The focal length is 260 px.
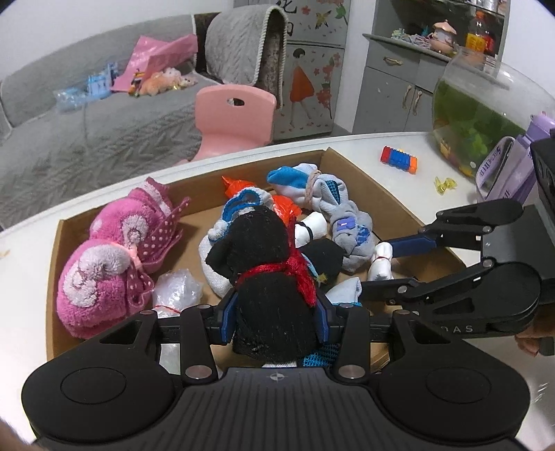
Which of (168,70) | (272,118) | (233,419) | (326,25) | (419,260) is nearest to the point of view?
(233,419)

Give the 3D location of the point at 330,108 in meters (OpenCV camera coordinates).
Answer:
(0.319, -0.754, 1.386)

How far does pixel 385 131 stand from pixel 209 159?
110.5cm

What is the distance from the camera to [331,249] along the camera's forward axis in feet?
0.679

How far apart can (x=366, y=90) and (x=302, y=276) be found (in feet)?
4.463

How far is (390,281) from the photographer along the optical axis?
6.79 inches

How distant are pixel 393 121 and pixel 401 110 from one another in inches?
3.03

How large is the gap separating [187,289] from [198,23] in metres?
1.470

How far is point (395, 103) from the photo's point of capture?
103.3cm

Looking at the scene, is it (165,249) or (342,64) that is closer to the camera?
(165,249)

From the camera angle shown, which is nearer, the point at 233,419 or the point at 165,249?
the point at 233,419

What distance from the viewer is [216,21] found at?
34.55 inches

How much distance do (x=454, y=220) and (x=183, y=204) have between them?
0.243 m

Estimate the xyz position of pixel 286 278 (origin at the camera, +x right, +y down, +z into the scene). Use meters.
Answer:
(0.005, 0.021, 0.128)

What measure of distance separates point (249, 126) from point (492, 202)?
691 millimetres

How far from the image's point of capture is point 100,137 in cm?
70.5

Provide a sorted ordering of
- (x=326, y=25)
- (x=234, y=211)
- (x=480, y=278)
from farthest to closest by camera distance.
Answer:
(x=326, y=25)
(x=234, y=211)
(x=480, y=278)

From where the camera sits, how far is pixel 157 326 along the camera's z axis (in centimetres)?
8.9

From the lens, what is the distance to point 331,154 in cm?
30.3

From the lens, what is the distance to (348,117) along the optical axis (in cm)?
135.2

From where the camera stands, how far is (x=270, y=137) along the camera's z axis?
2.368 ft

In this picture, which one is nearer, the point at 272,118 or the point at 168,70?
the point at 272,118

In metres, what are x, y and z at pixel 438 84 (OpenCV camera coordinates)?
(0.336, -0.314, 0.392)
